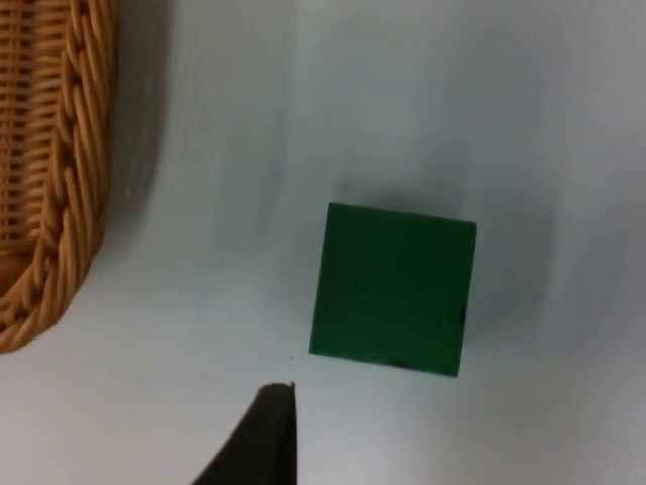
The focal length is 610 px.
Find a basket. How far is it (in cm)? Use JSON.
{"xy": [34, 118], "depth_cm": 25.0}
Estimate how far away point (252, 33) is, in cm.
25.6
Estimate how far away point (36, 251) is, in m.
0.192
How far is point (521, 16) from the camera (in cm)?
24.8
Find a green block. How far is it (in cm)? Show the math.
Position in the image: (396, 268)
Edge pixels: (383, 363), (403, 214)
Size in the image = √((403 − 383)² + (363 − 214)²) = 150 px
True size ≈ 4.9 cm
Distance = focal length × true size ÷ size in the image = 610 × 4.9 ÷ 150 = 19.9 cm
